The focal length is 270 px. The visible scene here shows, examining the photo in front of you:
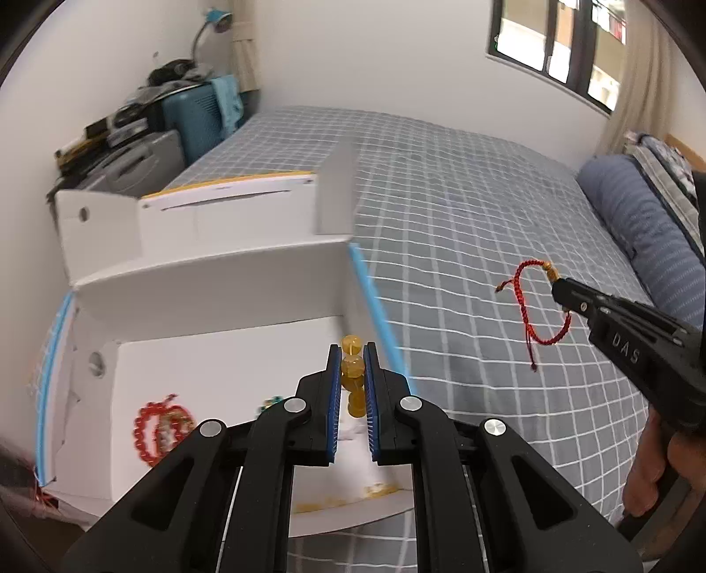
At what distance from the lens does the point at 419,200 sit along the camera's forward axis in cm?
60.1

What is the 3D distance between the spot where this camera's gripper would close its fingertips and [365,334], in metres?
0.117

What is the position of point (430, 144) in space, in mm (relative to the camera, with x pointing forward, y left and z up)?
(854, -290, 525)

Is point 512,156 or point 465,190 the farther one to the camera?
point 512,156

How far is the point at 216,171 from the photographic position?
2.197 ft

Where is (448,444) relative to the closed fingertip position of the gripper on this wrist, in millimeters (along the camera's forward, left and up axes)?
(-70, -26, -7)

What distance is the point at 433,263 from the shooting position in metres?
0.437

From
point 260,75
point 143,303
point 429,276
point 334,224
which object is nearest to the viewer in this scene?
point 143,303

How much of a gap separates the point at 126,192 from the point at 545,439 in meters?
1.007

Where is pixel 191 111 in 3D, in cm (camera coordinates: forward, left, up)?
(64.6, 53.6, 60.0)

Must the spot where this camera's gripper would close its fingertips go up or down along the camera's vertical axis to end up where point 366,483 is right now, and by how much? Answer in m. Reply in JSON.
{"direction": "down", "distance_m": 0.153}

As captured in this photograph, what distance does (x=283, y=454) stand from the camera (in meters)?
0.059

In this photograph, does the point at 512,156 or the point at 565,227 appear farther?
the point at 512,156

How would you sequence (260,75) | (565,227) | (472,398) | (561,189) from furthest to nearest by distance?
(260,75), (561,189), (565,227), (472,398)

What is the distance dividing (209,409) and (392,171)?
70.8 centimetres

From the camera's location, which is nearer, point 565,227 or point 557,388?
point 557,388

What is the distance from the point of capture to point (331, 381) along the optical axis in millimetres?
94

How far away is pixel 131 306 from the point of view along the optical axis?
23.8 centimetres

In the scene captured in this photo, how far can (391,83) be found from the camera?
0.887 m

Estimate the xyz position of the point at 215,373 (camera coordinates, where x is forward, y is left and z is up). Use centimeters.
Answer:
(27.6, 15.7, -9.8)

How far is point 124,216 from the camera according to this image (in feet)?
1.060

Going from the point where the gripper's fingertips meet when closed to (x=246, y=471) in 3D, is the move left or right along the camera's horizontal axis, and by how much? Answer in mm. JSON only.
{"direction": "left", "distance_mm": 25}

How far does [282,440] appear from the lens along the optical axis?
63 millimetres

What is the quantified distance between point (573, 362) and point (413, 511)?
0.323 m

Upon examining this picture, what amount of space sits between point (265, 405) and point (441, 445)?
241mm

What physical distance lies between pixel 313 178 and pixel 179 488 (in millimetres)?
482

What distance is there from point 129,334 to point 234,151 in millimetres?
723
